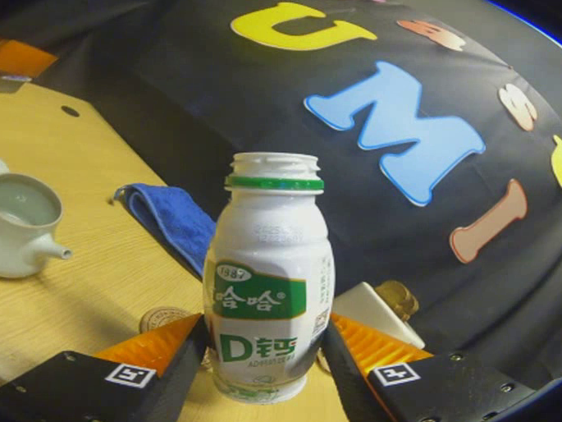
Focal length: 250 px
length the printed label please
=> about 39 mm
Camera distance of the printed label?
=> about 98 mm
